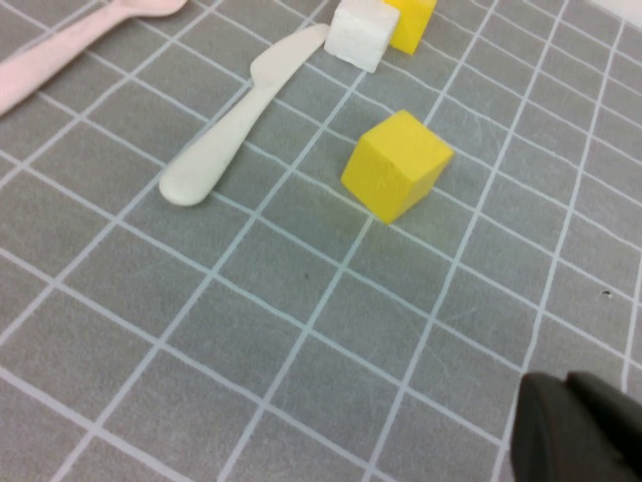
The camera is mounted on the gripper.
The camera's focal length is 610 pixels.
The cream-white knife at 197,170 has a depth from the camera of 28 centimeters.
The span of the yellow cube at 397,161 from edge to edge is 5 centimeters.
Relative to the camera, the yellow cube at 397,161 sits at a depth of 29 centimeters.
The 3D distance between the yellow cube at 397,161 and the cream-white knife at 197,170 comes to 9 centimeters.
